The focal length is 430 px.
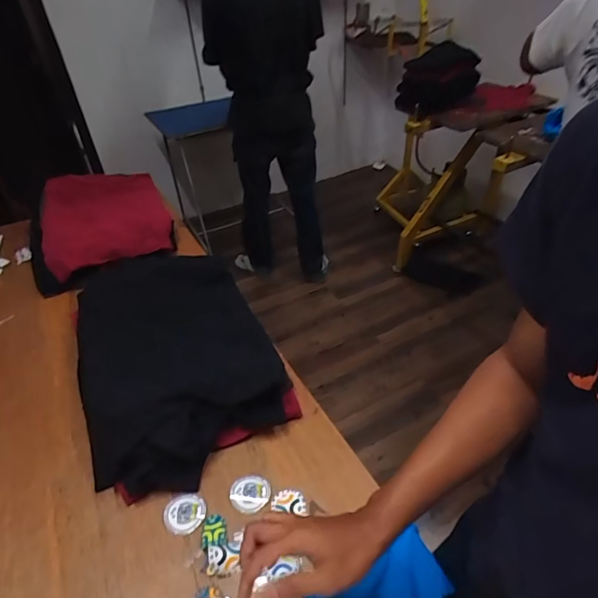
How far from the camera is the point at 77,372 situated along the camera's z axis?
92.0 cm

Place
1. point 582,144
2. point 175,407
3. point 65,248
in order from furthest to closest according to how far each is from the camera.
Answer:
point 65,248
point 175,407
point 582,144

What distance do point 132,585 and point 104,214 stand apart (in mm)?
969

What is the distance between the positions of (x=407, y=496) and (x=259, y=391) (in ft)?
1.152

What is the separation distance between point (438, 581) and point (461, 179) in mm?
2160

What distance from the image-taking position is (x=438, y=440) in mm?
461

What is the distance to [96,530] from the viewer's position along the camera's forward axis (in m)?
0.664

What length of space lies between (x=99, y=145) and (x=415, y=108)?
5.262 feet

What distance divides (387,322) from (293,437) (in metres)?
1.461

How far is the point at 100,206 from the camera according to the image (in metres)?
1.281

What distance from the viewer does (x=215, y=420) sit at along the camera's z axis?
744mm

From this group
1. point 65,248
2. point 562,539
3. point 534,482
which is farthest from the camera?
point 65,248

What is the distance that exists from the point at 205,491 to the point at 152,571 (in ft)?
0.423

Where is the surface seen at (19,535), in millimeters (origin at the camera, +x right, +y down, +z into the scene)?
(-428, 362, 664)

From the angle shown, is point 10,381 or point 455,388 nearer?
point 10,381

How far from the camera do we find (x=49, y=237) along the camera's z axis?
4.001 ft

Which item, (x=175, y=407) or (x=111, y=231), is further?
(x=111, y=231)

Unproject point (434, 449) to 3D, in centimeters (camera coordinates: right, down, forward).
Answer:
(14.4, 16.0, 45.9)

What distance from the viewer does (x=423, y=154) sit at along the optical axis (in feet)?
8.934

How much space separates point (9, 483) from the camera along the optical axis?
73.7 centimetres

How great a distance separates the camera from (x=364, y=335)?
6.847 feet

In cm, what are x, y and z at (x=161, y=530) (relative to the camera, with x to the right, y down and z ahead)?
(-21.1, 35.7, 66.6)

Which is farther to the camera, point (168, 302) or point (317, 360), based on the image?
point (317, 360)
